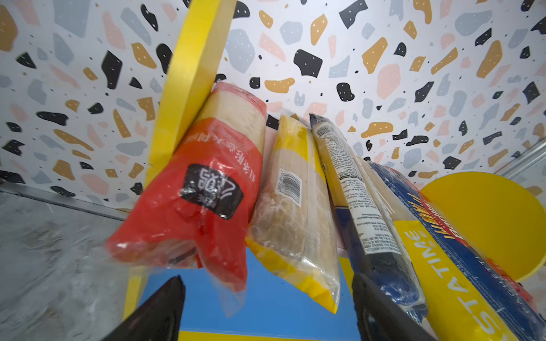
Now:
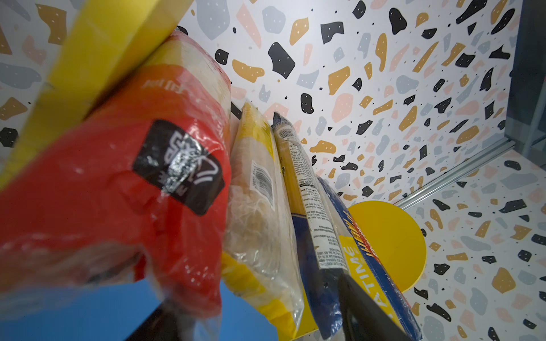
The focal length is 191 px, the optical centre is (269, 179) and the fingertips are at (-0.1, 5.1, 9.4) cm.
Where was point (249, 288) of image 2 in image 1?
[281, 268]
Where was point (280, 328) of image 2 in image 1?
[323, 305]
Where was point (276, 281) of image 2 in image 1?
[303, 262]
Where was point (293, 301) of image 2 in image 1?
[327, 280]
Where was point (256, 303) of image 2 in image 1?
[293, 281]
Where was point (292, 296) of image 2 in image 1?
[324, 276]
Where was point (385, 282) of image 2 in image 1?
[474, 266]
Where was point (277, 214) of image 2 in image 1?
[305, 209]
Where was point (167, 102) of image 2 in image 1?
[198, 150]
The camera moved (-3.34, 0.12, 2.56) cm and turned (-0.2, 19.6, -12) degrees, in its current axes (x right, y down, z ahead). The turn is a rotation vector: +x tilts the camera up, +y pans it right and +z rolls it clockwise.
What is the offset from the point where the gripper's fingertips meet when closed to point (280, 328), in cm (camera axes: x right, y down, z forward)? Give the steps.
In image 1: (323, 305)
Lens distortion: small
With the camera's turn undone = (323, 305) rotated by (0.2, -19.6, 12) degrees = (230, 304)
Disparity in x = 230 - 280 = -50 px
Pixels from centre = 230 - 269 = -39 px
Depth = (focal length × move right - pixels from centre × move ahead) / disparity = (191 × (-3.34) - (-39) × 2.56) / (-50) = (-637.94 - (-99.84)) / (-50) = -538.1 / (-50) = 10.8 cm
Right of the camera ≈ 0.6 cm
Down from the camera ≈ 7.9 cm
Offset = (right, down, depth) - fingertips = (0.6, 7.9, 10.8) - (-0.1, 5.1, 9.4) = (0.7, 2.8, 1.4) cm
Between the fingers? no
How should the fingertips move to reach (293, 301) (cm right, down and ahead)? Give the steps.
In image 1: (327, 280)
Lens distortion: small
With the camera's turn undone = (327, 280) rotated by (0.2, -19.6, 12) degrees = (239, 280)
Disparity in x = 239 - 293 = -54 px
Pixels from centre = 239 - 269 = -30 px
Depth = (focal length × move right - pixels from centre × move ahead) / disparity = (191 × (-3.34) - (-30) × 2.56) / (-54) = (-637.94 - (-76.8)) / (-54) = -561.14 / (-54) = 10.4 cm
Right of the camera ≈ 1.3 cm
Down from the camera ≈ 6.2 cm
Offset = (right, down, depth) - fingertips = (1.3, 6.2, 10.4) - (-0.1, 5.1, 9.4) = (1.4, 1.1, 1.0) cm
Between the fingers? maybe
